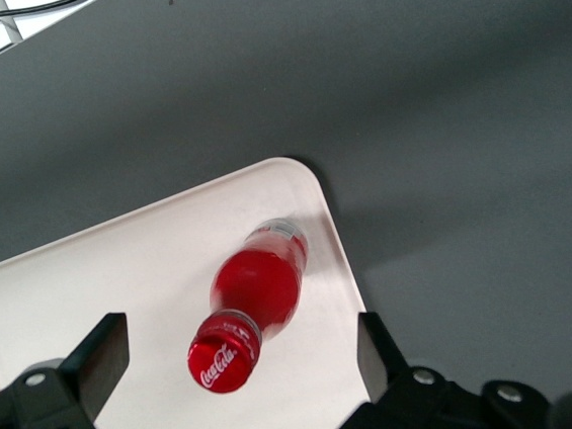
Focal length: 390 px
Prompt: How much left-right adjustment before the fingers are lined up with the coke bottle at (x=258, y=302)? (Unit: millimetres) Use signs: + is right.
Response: 7

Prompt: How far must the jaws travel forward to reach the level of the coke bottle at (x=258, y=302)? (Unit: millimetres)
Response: 43

